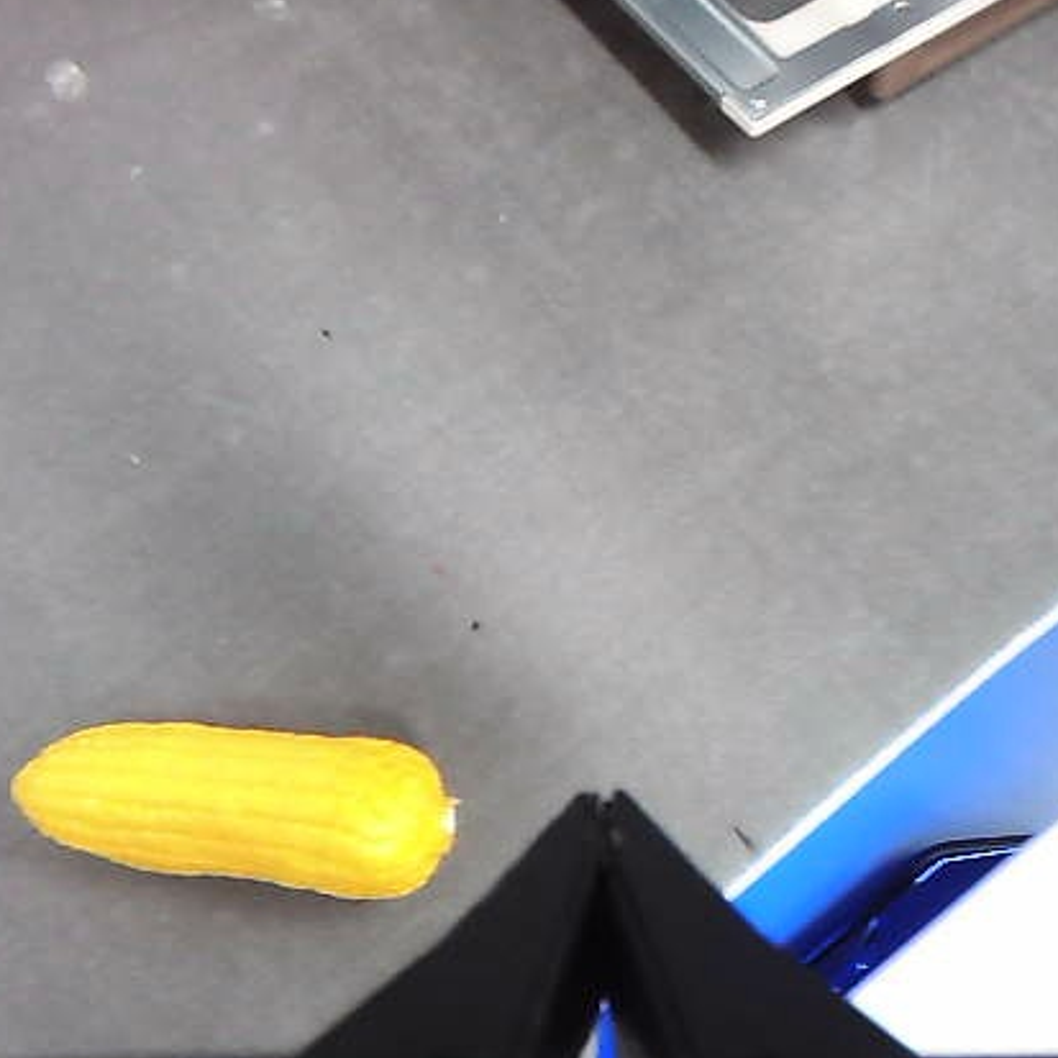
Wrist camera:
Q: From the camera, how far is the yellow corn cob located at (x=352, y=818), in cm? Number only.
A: 33.3
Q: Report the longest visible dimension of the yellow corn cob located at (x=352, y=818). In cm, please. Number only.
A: 13.4
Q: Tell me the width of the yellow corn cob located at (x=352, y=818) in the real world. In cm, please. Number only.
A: 4.2
